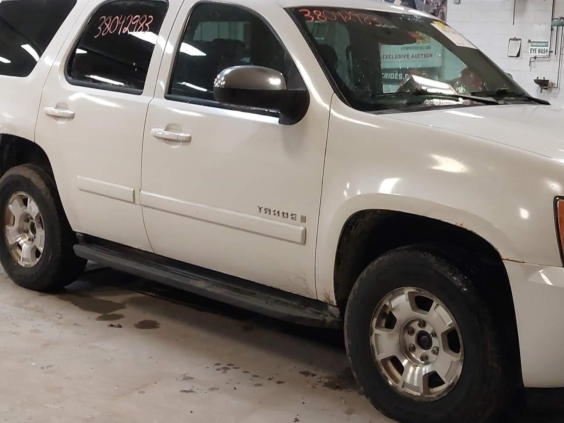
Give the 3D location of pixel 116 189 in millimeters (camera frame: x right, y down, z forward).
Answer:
(-834, -111, 4303)

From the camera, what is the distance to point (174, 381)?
12.4 ft

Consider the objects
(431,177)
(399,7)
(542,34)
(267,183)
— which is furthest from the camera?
(542,34)

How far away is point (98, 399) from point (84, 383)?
7.4 inches

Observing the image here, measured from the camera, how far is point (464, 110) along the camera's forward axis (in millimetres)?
3480

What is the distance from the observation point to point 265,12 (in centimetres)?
380

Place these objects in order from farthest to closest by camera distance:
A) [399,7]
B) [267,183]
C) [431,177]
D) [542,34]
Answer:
[542,34]
[399,7]
[267,183]
[431,177]

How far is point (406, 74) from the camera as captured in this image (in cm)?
380

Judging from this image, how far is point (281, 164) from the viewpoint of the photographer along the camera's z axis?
3573 mm

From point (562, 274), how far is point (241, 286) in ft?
5.35

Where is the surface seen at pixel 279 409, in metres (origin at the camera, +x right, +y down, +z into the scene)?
(-0.01, 0.84, 3.49)

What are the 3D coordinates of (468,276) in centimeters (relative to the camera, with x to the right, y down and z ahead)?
(69, 24, 299)

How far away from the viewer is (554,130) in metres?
3.19

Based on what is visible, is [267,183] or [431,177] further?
[267,183]

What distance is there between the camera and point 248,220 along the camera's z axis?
3.71m

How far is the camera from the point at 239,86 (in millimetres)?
3345

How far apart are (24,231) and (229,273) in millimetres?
1738

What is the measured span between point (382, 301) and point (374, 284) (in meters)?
0.07

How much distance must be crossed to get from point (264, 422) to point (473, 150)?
1395 millimetres

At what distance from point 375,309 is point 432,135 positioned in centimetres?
74

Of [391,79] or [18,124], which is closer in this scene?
[391,79]

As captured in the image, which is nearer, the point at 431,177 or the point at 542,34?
the point at 431,177

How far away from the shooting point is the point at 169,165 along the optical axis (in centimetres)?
403
